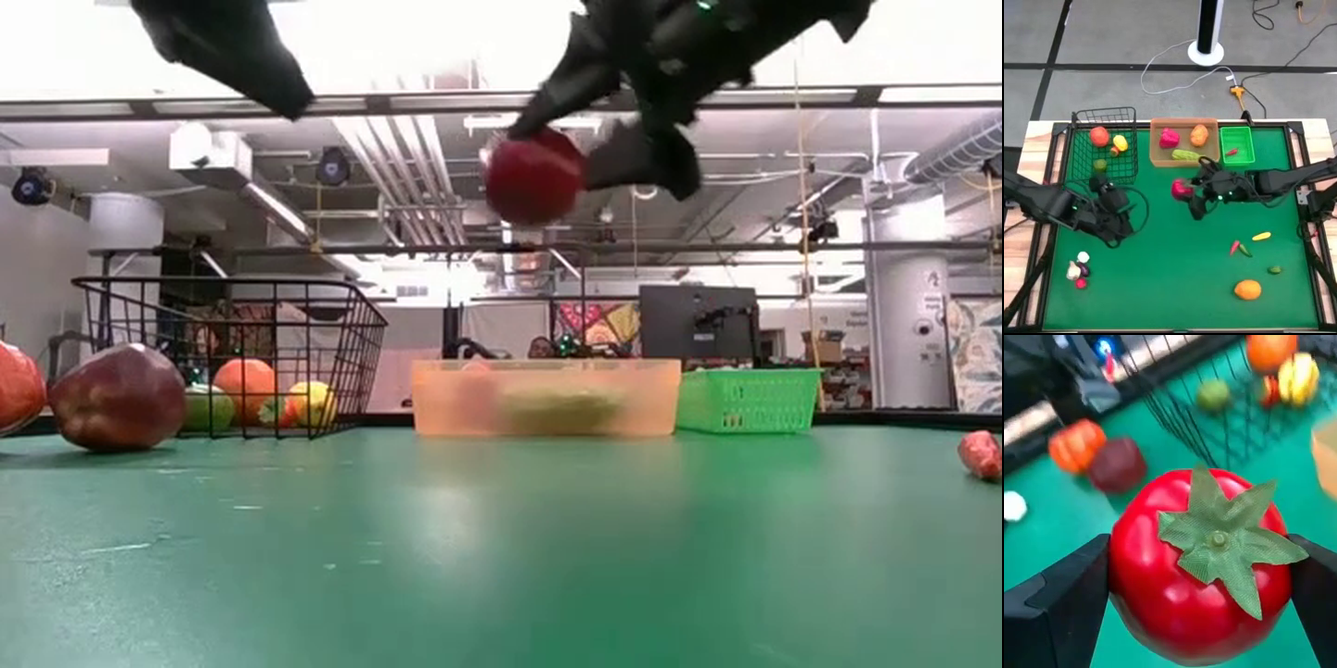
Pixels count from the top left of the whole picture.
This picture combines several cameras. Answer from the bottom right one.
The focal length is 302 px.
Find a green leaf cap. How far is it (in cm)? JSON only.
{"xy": [1201, 567], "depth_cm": 8.6}
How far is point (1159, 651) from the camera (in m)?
0.096
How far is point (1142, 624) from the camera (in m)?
0.091
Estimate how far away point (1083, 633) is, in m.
0.079
